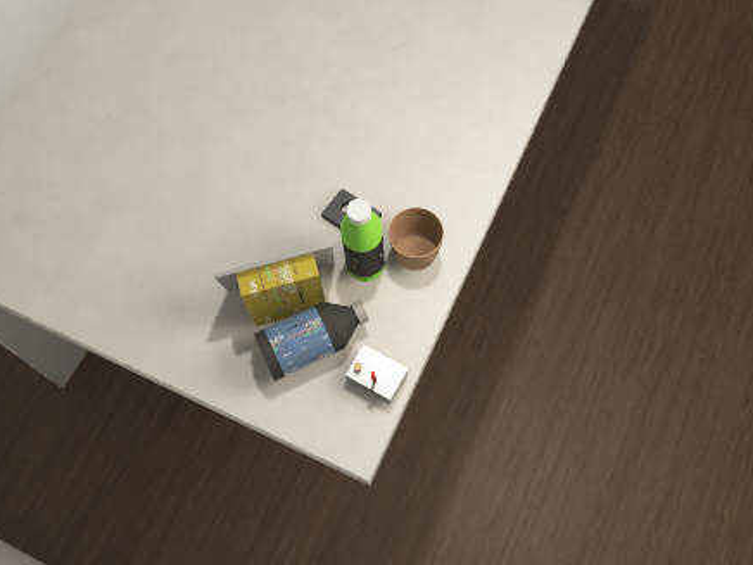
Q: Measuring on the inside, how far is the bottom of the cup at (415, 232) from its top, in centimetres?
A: 6.0
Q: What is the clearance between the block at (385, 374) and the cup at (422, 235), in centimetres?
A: 12.6
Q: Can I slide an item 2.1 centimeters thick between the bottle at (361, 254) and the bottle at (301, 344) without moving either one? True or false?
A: true
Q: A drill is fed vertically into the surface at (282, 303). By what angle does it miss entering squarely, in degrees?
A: 90
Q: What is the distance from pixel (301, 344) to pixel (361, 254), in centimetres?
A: 13.9
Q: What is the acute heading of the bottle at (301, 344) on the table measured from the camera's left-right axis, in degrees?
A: 26
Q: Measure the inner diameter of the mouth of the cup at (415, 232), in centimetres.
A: 7.2
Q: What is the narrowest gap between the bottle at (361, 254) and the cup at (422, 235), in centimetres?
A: 0.8
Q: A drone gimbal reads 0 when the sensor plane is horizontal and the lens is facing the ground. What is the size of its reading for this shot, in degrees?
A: 22
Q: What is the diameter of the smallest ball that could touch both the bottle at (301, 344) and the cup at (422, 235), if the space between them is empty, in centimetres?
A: 8.0
